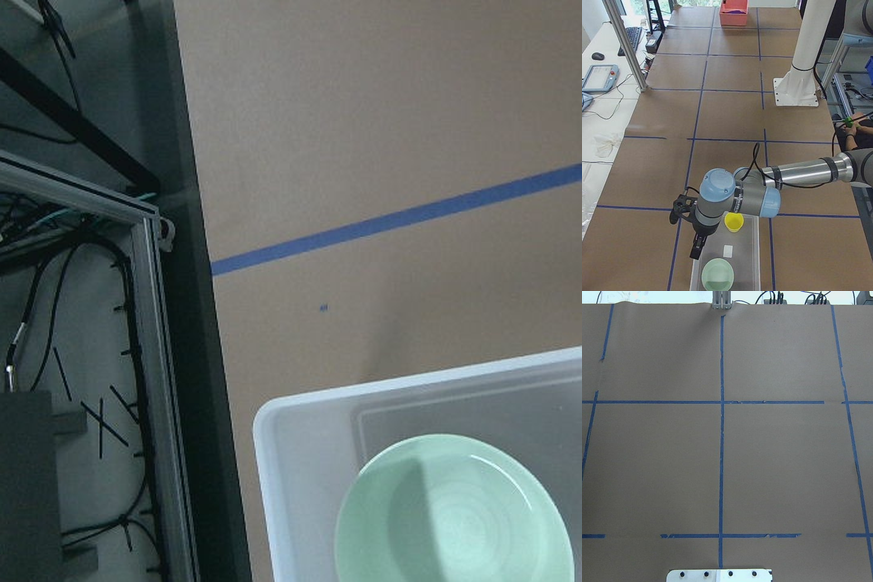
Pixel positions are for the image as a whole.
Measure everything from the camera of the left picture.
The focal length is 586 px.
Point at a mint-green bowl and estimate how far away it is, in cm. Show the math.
Position in the image: (499, 533)
Edge pixels: (339, 514), (559, 514)
Span in pixels = 559 - 339 = 220 px
Physical span ≈ 11.5 cm
Distance = focal length · physical span / span in pixels = 586 · 11.5 / 220 = 30.6 cm
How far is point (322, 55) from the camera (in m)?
0.41
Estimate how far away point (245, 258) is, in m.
0.41
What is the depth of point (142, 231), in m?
0.99
